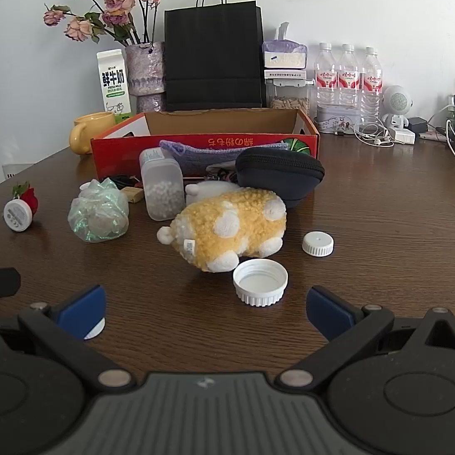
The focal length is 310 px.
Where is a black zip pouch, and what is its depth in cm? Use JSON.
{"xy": [290, 174], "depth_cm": 23.0}
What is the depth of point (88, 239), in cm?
30.5
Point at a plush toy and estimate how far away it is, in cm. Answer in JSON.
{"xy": [216, 230], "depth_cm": 21.9}
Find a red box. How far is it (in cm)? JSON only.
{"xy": [117, 147], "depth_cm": 42.7}
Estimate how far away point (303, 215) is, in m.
0.336
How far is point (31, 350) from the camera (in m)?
0.074
